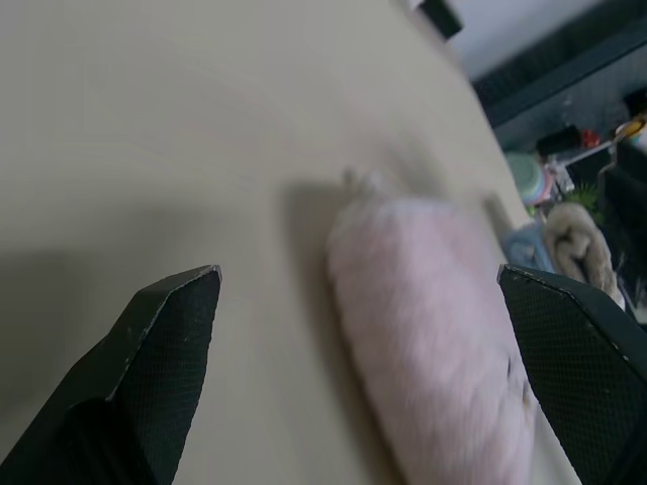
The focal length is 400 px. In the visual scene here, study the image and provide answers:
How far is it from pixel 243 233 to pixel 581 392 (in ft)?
0.325

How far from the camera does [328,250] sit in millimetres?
158

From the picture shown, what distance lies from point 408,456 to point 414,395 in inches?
0.85

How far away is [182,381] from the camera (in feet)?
0.251

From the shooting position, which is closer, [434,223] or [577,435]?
[577,435]

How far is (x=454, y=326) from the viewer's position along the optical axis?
0.486ft

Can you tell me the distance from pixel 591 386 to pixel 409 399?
2.98 inches

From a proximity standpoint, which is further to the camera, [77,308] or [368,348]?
[368,348]

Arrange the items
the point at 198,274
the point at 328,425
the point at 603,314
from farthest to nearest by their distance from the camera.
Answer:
the point at 328,425, the point at 198,274, the point at 603,314

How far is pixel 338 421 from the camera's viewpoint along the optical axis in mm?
129

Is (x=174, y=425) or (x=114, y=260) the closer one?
(x=174, y=425)

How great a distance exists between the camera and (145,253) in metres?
0.100

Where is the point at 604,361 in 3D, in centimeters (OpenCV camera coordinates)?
(4.5, 1.9, 6.4)

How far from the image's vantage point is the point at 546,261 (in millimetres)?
433

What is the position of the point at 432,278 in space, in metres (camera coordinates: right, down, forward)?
(0.041, 0.013, 0.152)

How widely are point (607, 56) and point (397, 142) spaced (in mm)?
1020

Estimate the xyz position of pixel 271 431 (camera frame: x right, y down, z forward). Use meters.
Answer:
(-0.014, 0.051, 0.108)

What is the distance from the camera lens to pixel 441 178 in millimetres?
348

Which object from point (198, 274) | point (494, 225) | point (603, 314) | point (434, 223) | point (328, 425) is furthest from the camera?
point (494, 225)

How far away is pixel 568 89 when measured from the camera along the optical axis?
103.4 centimetres

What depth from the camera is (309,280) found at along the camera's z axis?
5.75 inches

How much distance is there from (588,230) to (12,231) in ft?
1.569

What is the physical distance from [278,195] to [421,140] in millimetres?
225
